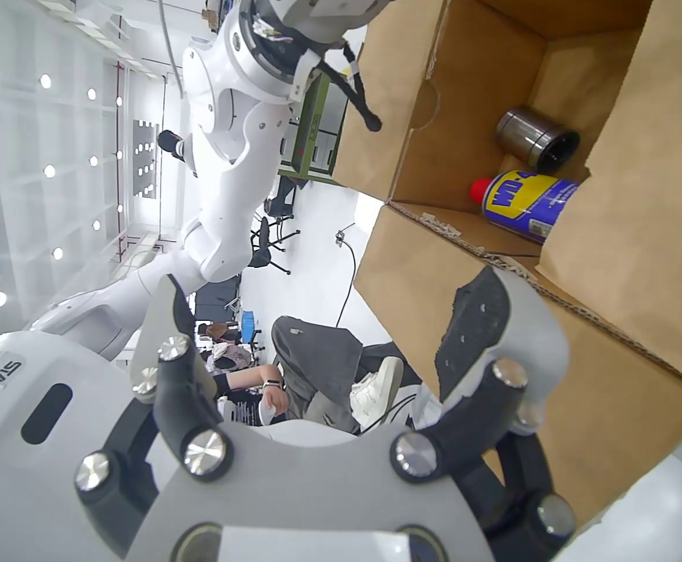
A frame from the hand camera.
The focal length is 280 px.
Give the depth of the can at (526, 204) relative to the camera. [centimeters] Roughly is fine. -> 28 centimeters
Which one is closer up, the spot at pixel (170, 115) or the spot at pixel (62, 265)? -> the spot at pixel (62, 265)
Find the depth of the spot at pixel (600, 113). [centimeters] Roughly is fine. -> 26 centimeters
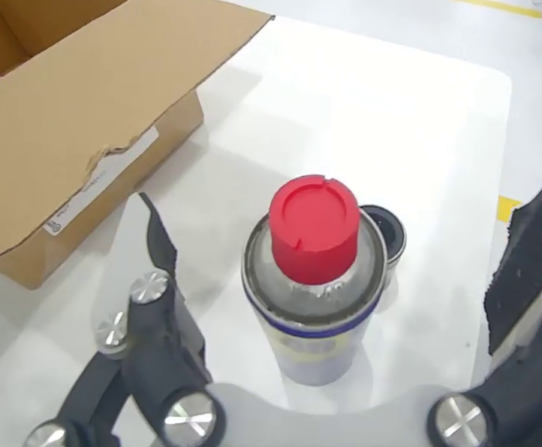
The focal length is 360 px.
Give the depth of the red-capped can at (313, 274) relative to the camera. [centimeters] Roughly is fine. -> 13 centimeters
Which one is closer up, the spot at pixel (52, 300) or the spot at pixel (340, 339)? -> the spot at pixel (340, 339)
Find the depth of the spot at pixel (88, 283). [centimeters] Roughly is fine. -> 34 centimeters
